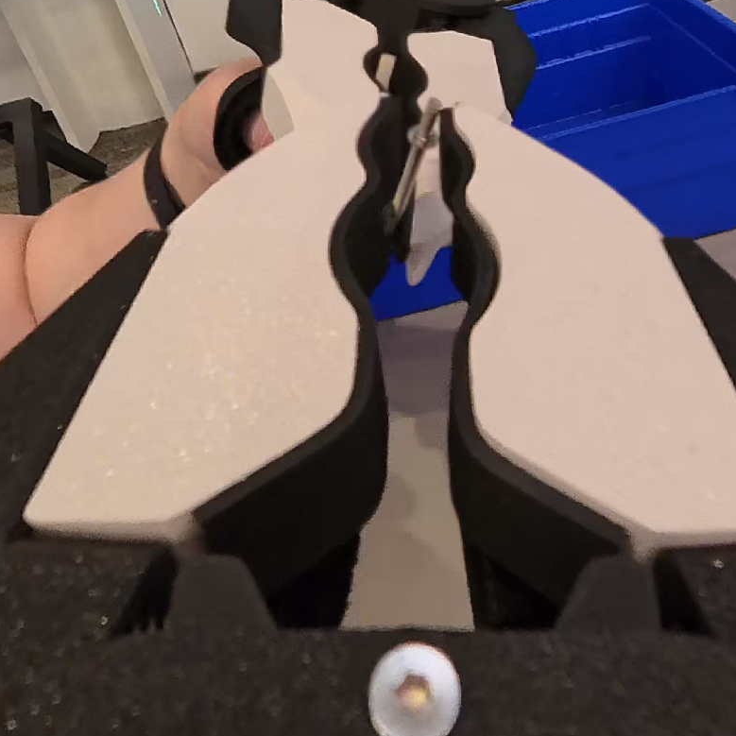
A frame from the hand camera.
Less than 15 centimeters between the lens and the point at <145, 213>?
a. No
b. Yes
a.
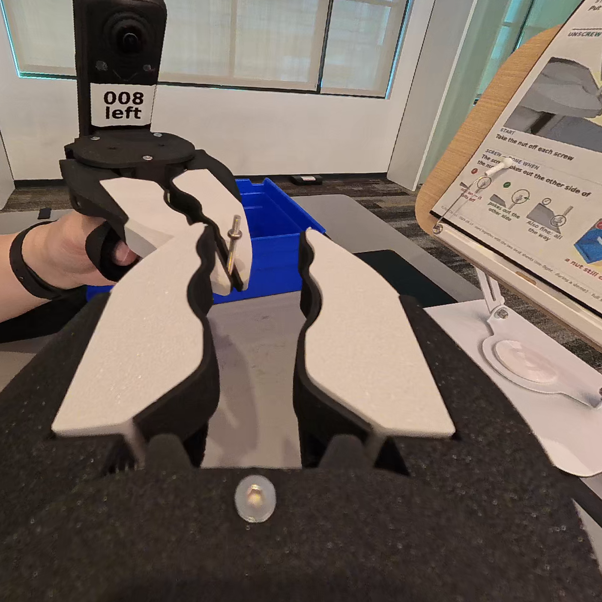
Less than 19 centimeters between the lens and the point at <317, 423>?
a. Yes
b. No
a.
